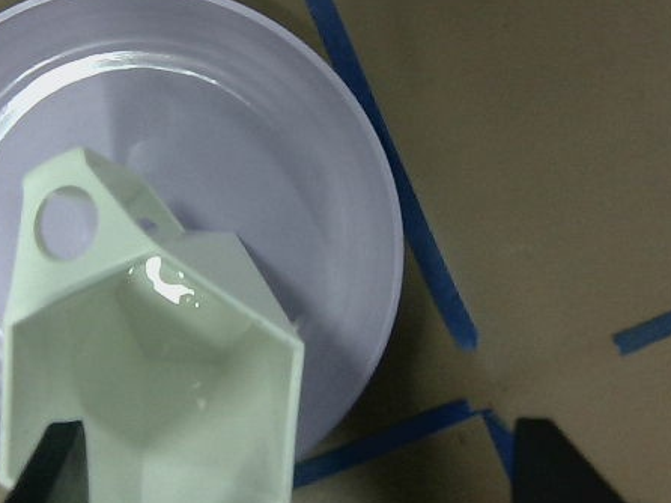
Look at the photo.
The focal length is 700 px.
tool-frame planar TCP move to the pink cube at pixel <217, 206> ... Can't see any pink cube.
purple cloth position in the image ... Can't see any purple cloth.
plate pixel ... <261, 115>
